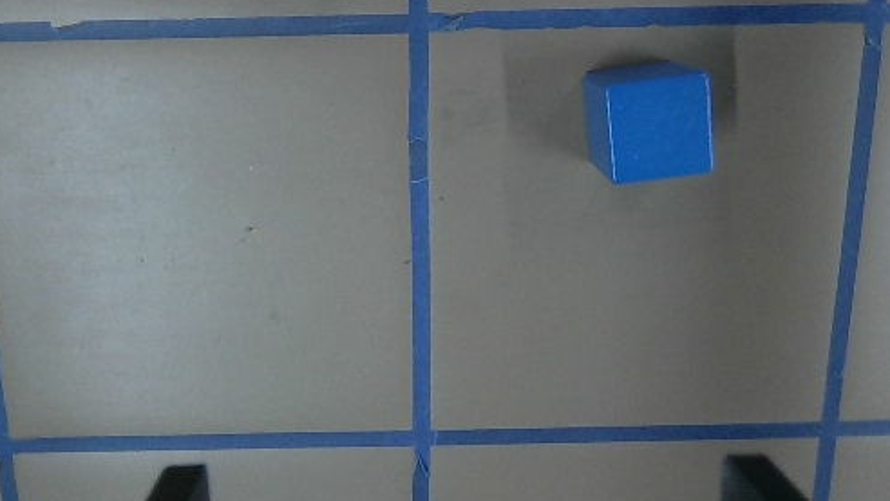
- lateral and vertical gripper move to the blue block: 4.1 in right and 2.5 in up
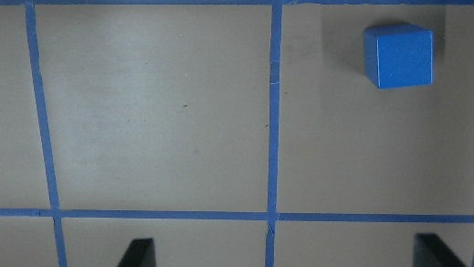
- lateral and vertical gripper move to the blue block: 4.6 in right and 2.9 in up
